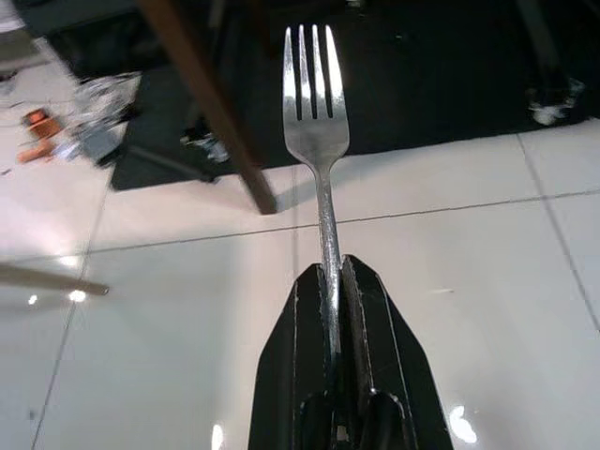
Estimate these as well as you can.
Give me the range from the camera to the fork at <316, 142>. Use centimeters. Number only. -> 13.0
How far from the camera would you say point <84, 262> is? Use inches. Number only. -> 36.2
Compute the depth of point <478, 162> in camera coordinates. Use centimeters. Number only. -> 84.1
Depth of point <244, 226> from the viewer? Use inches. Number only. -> 34.5
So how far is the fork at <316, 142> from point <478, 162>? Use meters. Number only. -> 0.813
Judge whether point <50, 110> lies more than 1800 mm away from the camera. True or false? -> False.
